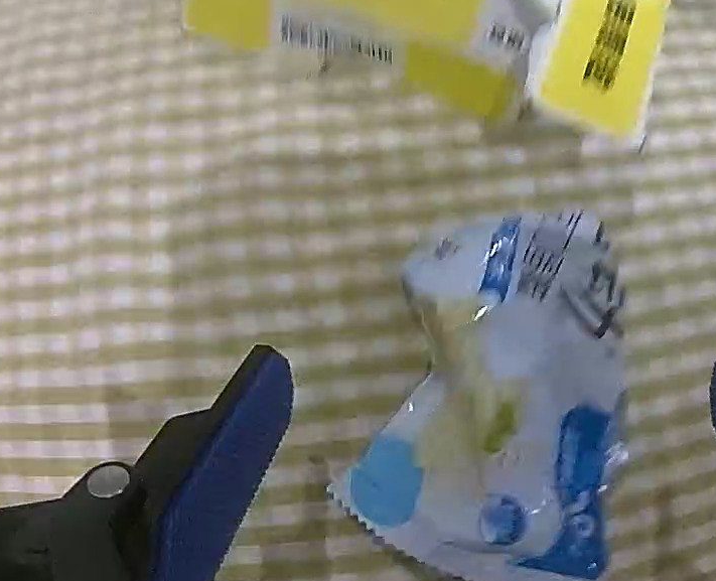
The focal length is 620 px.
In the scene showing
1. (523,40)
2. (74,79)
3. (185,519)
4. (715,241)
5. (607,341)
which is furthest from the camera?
(74,79)

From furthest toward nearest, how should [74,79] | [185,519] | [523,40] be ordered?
1. [74,79]
2. [523,40]
3. [185,519]

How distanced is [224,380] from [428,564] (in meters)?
0.070

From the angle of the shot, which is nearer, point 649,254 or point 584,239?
point 584,239

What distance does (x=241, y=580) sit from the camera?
0.150 metres

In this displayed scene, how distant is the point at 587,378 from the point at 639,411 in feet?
0.162

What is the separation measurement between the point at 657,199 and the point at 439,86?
0.244 ft

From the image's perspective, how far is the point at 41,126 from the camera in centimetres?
18.4

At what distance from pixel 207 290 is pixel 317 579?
0.268 feet

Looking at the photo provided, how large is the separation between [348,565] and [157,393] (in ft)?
0.219

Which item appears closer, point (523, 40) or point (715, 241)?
point (523, 40)

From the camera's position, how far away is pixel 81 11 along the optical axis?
0.640 ft

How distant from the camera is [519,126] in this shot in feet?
0.578

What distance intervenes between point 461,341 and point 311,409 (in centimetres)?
5.4

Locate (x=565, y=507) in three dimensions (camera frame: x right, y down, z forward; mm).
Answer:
(40, 46, 117)

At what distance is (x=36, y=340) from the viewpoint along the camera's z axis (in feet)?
0.549

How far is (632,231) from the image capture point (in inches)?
6.58

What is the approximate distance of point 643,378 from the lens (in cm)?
15.7

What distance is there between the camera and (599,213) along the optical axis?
6.65 inches

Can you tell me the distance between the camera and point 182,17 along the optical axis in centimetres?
18.6

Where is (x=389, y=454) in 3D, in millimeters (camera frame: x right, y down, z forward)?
(6, 38, 142)

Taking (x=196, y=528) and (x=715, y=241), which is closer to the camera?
(x=196, y=528)

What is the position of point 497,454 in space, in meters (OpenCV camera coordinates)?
(0.027, 0.034, 0.120)
